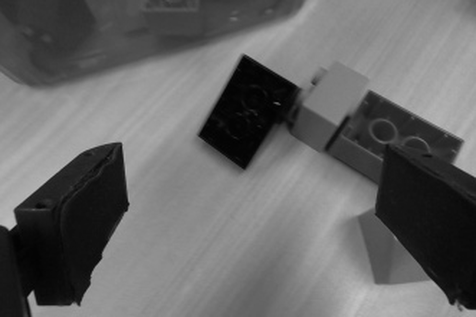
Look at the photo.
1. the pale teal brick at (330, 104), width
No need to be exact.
Just about 23 mm.
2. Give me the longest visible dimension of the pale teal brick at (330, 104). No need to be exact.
Roughly 42 mm.
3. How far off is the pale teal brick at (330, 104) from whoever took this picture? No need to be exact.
The depth is 144 mm.
